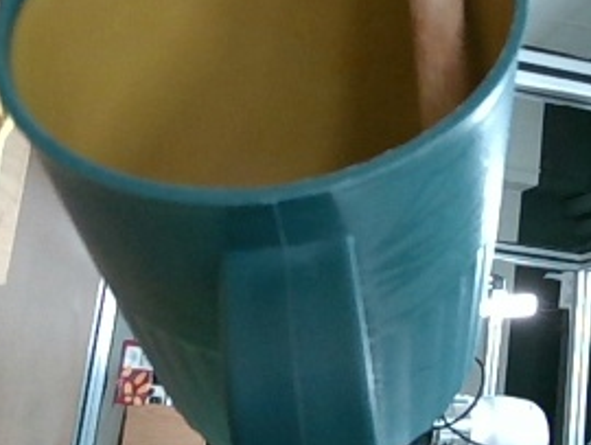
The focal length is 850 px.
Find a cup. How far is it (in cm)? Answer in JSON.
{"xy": [202, 53], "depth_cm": 16.4}
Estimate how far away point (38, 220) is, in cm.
114.4
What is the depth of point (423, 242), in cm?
11.6
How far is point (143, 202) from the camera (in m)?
0.100
